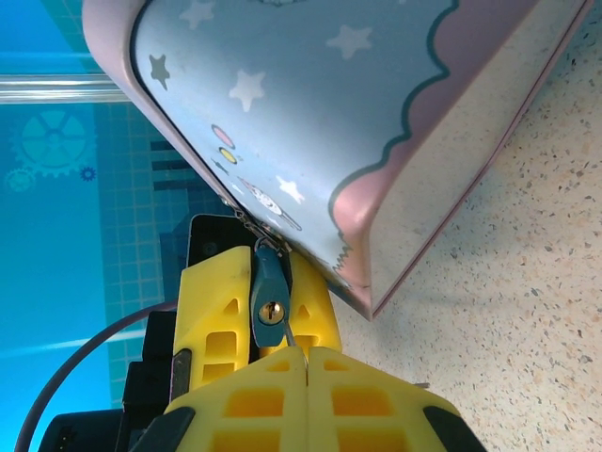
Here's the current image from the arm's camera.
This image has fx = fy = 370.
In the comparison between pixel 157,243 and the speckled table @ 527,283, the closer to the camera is the speckled table @ 527,283.
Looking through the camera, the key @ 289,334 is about 11.9 cm away.
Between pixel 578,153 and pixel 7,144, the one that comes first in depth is pixel 578,153.
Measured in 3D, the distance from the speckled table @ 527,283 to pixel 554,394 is 5.8 cm.
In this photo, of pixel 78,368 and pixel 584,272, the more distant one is pixel 78,368.
